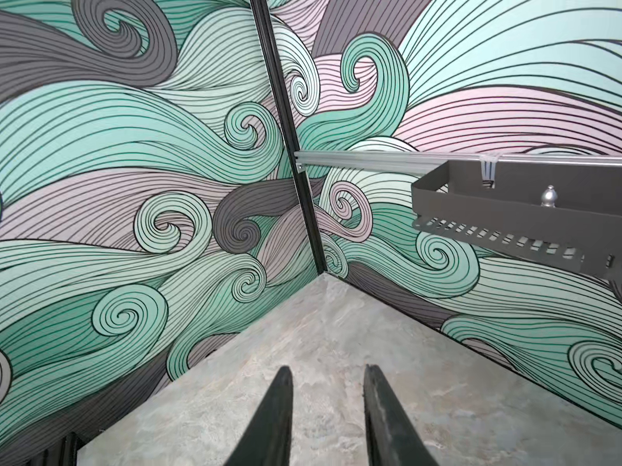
3D distance between point (279, 116) and point (534, 294)	72 centimetres
point-to-point distance point (491, 395)–point (366, 291)	41 centimetres
Euclidean distance point (173, 275) to point (616, 317)	86 centimetres
